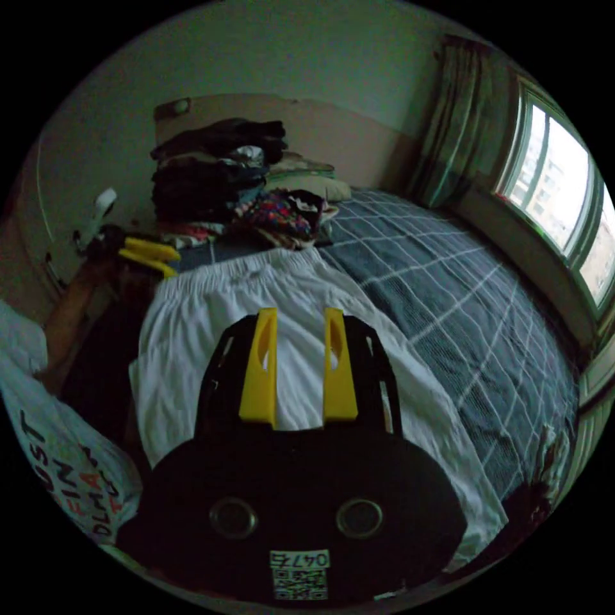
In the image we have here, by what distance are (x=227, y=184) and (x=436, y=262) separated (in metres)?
1.013

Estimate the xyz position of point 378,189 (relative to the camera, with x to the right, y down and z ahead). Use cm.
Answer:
(74.7, -127.9, 154.2)

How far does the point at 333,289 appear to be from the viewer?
1.656 feet

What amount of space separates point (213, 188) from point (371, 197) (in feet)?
4.317

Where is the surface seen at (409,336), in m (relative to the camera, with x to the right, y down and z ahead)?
(0.304, 0.070, 0.483)

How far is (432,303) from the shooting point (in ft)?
1.915

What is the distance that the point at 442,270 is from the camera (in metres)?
0.740

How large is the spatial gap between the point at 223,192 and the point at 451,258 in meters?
1.216

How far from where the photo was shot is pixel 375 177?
1488mm

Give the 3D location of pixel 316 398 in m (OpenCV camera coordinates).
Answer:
(0.019, 0.162, 0.317)

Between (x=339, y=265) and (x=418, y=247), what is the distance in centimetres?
56.1

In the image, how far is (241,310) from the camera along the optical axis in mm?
429

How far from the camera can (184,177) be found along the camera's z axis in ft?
1.442

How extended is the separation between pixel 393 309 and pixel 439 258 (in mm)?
605

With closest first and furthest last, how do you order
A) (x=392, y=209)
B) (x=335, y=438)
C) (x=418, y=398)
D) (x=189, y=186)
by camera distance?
(x=335, y=438)
(x=418, y=398)
(x=189, y=186)
(x=392, y=209)

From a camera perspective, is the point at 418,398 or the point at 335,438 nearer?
the point at 335,438

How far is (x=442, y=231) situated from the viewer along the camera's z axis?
1.123 m

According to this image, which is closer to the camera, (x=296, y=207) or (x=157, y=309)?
(x=157, y=309)

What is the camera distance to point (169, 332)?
0.360 meters

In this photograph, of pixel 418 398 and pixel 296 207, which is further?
pixel 296 207

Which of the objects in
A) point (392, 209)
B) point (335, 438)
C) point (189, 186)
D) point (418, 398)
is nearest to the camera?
point (335, 438)

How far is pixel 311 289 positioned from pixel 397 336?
0.277 m

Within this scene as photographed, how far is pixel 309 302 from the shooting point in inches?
18.68
